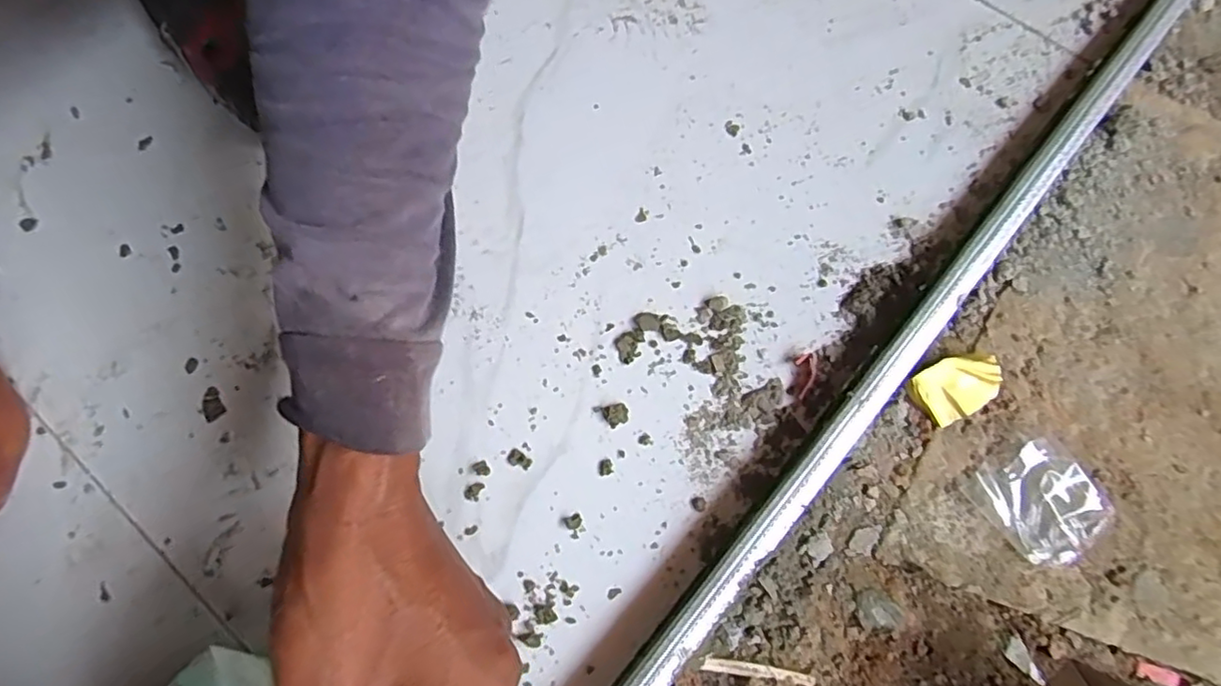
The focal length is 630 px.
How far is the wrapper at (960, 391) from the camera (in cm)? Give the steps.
Edges: (920, 407), (999, 364)
Actual size ≈ 5.8 cm
Size in the image = √((999 − 920)² + (407 − 364)²) = 90 px
Distance from the camera = focal length × actual size / size in the image = 630 × 5.8 / 90 = 40.6 cm
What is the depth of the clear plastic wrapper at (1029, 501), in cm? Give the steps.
Edges: (996, 452), (1087, 550)
Actual size ≈ 8.0 cm
Size in the image = √((1087 − 996)² + (550 − 452)²) = 134 px
Distance from the camera = focal length × actual size / size in the image = 630 × 8.0 / 134 = 37.6 cm
